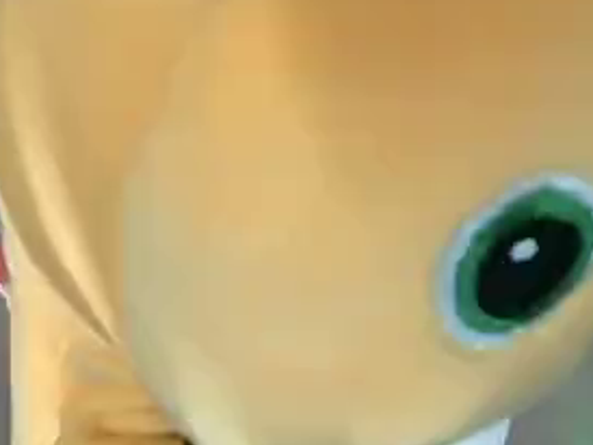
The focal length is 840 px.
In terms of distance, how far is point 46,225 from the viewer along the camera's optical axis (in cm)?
10.6

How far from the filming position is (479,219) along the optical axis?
0.309ft

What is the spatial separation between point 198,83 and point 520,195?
38 mm

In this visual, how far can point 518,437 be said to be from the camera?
61.2 cm

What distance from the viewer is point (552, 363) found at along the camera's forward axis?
0.381 ft

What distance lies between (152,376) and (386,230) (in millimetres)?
36

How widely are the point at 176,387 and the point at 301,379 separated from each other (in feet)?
0.052

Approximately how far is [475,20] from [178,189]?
0.036m

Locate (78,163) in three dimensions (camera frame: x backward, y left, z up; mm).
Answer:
(-98, 25, 7)

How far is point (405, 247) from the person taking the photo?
3.73 inches

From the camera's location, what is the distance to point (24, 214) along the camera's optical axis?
4.29 inches

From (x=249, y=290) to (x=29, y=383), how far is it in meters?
0.069

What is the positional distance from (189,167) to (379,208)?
2.1 centimetres

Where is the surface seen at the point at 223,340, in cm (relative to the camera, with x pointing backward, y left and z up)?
(-10.0, 0.8, -1.4)

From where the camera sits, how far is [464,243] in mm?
96

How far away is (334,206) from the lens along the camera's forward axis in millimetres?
91

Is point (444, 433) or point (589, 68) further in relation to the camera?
point (444, 433)

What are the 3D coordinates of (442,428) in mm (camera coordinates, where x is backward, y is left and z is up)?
(-116, -20, -28)

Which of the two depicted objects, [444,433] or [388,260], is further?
[444,433]

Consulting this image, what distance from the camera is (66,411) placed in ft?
0.463
